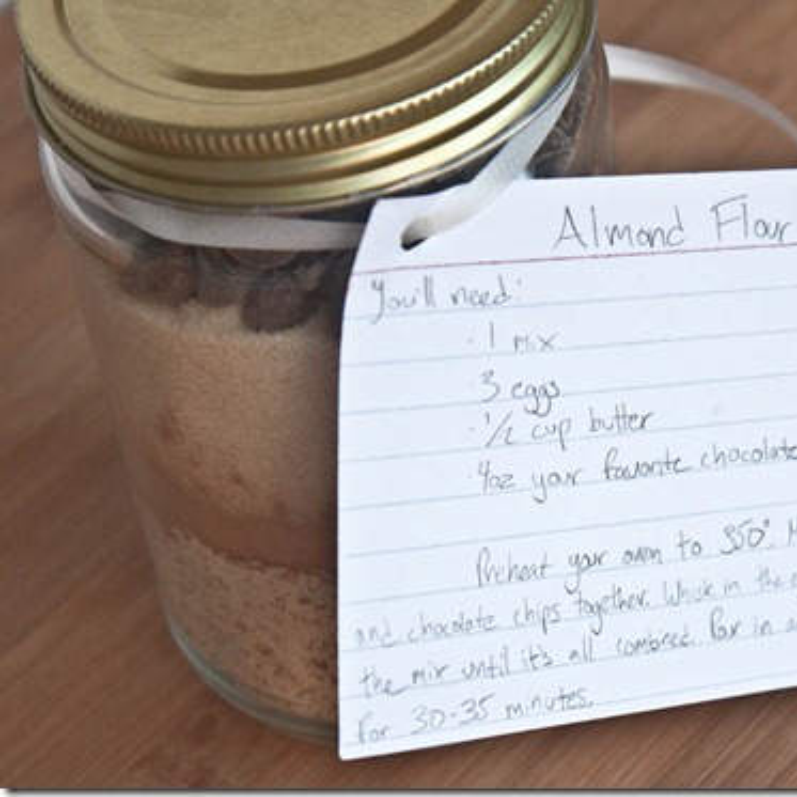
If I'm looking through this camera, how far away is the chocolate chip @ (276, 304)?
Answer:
About 46.5 centimetres.
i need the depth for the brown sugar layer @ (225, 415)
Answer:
About 47.7 centimetres.
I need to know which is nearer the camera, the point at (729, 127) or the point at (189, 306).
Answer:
The point at (189, 306).
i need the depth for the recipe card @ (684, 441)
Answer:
About 51.1 centimetres.
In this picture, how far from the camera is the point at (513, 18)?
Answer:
About 46.1 centimetres.
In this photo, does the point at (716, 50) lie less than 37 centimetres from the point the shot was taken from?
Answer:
No.
